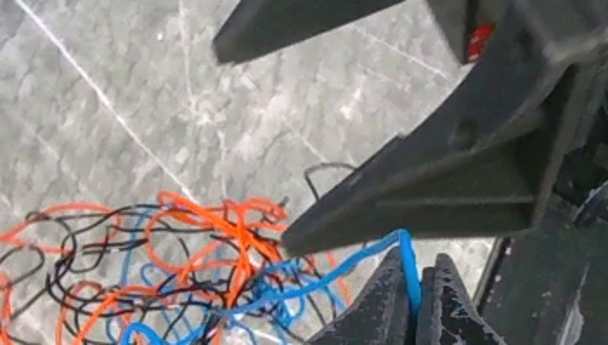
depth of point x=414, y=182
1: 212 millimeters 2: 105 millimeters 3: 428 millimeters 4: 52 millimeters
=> 1
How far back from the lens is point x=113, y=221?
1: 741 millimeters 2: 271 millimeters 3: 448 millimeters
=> 3
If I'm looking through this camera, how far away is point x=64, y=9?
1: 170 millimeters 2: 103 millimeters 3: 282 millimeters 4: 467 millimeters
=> 4
